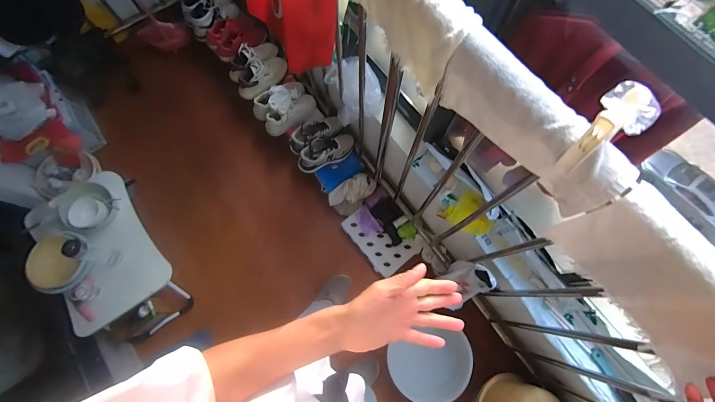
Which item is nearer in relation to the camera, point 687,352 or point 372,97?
point 687,352

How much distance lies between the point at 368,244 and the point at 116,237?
3.346ft

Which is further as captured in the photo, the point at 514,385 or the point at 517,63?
the point at 514,385

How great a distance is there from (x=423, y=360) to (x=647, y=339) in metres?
0.872

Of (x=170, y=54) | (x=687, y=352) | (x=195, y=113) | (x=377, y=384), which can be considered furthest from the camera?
(x=195, y=113)

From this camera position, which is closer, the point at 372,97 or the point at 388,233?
the point at 372,97

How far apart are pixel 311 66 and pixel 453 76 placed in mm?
566

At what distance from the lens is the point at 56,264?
1155 mm

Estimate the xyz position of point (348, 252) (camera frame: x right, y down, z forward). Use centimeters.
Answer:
(-4.1, 23.9, 150.4)

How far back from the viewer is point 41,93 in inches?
53.49

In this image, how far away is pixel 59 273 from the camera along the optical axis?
116.3 centimetres

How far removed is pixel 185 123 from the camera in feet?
6.127

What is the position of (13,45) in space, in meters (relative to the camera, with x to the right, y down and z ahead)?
(-0.912, -0.412, 0.850)

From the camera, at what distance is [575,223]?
53.8 cm

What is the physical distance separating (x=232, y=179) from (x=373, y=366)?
118.3 centimetres

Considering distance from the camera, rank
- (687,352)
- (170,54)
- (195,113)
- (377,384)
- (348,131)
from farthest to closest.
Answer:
(195,113)
(170,54)
(348,131)
(377,384)
(687,352)

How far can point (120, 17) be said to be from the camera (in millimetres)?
1615

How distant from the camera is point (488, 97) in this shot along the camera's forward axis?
0.533 metres

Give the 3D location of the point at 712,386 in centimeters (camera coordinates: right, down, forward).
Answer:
(50.5, 26.5, 45.7)

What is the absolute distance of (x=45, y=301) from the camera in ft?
4.024

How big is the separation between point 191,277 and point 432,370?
120.7cm

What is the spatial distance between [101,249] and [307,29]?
1124 mm

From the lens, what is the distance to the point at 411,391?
50.30 inches
